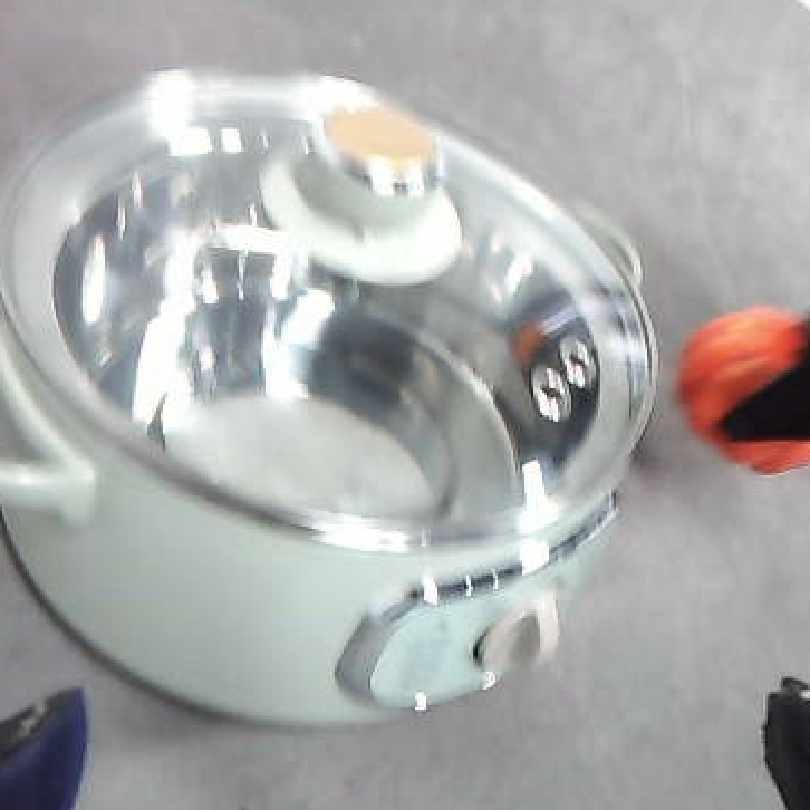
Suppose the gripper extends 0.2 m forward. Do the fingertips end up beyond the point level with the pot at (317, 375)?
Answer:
No
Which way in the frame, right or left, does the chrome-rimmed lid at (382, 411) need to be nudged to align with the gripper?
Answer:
right
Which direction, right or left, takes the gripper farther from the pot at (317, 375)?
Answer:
right
